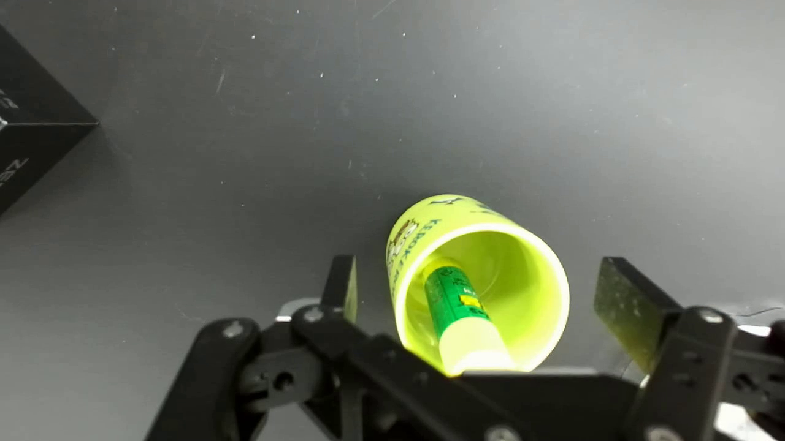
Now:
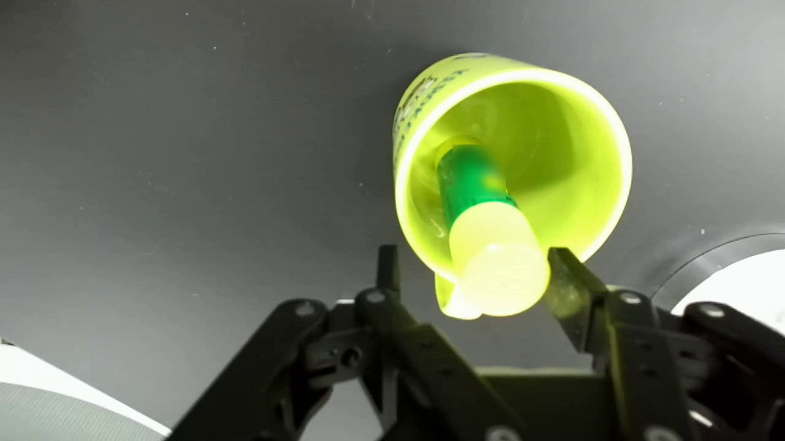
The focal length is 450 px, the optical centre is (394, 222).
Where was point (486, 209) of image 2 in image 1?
[466, 323]
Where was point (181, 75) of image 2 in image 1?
[215, 227]
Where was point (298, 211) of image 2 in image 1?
hidden
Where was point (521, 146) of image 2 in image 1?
[489, 262]
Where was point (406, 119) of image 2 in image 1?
[398, 255]
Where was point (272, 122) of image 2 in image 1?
[287, 257]
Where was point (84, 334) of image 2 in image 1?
out of view
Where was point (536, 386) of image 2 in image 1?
on the gripper
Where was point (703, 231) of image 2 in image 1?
hidden
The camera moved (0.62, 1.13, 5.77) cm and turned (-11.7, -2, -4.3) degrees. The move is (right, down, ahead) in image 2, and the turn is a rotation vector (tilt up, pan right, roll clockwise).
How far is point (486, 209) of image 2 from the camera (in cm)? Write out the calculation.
Match in image 1: (466, 323)
Lens distortion: small
With the camera's turn undone = (466, 323) rotated by (11.7, 2, 4.3) degrees = (476, 235)
Disparity in y = 235 - 209 = 26 px
Pixels from centre = 235 - 222 = 13 px
Depth = (focal length * move down - pixels from centre * move ahead) / disparity = (450 * 1.13 - 13 * 5.77) / 26 = (508.5 - 75.01) / 26 = 433.49 / 26 = 16.7 cm
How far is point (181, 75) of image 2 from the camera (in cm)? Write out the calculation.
Match in image 1: (215, 227)
Lens distortion: small
With the camera's turn undone = (215, 227) rotated by (11.7, 2, 4.3) degrees = (233, 122)
Disparity in x = 233 - 181 = 52 px
Pixels from centre = 233 - 394 = -161 px
Depth = (focal length * move right - pixels from centre * move ahead) / disparity = (450 * 0.62 - (-161) * 5.77) / 52 = (279 - (-928.97)) / 52 = 1207.97 / 52 = 23.2 cm
